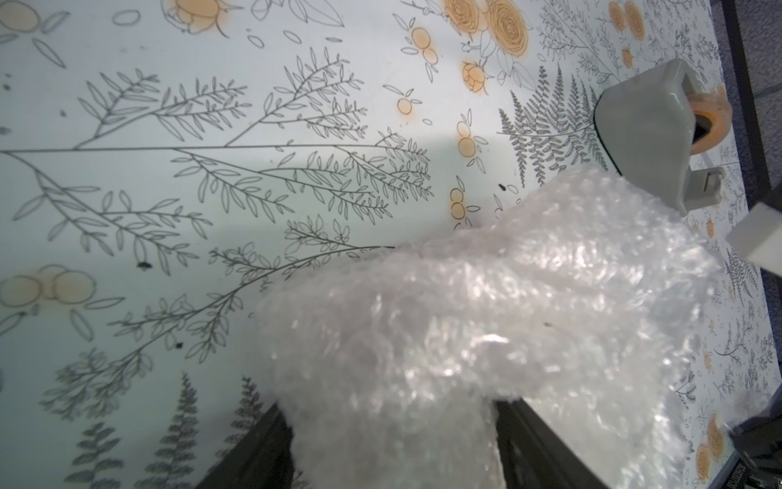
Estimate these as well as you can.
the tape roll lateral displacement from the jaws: 8.8 inches to the right
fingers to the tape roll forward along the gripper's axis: 6.0 inches
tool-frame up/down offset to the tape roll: 3.2 inches up
